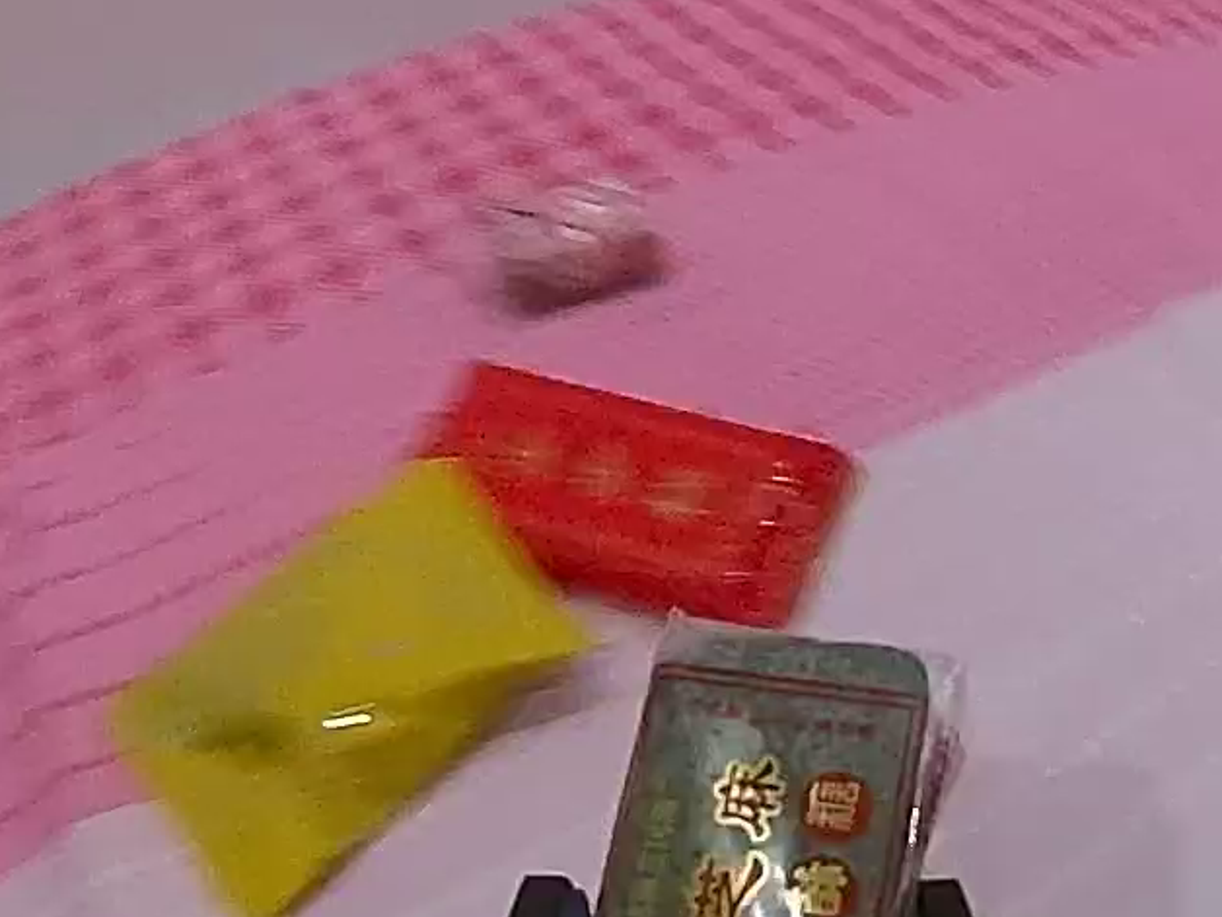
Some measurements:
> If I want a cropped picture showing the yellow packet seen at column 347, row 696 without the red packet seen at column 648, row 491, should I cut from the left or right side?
Right
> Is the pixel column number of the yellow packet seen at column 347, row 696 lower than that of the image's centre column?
Yes
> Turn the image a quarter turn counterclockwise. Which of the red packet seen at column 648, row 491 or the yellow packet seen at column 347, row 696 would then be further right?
The yellow packet
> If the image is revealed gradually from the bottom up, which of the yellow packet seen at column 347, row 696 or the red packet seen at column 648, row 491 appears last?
The red packet
